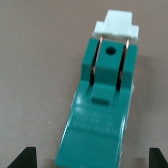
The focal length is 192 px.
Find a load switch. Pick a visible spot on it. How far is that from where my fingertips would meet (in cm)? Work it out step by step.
Where the fingertips would meet: pixel (92, 158), depth ≈ 16.4 cm
Load switch: pixel (100, 109), depth ≈ 14.7 cm
Ahead = object depth - fingertip depth = 14.7 - 16.4 = -1.7 cm
Right of the fingertips ≈ 0.7 cm
Down from the fingertips ≈ -4.5 cm
Distance = √(ahead² + right² + down²) = √((-1.7)² + 0.7² + (-4.5)²) = 4.9 cm
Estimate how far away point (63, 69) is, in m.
0.201
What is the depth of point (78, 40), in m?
0.219
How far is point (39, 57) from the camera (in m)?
0.209
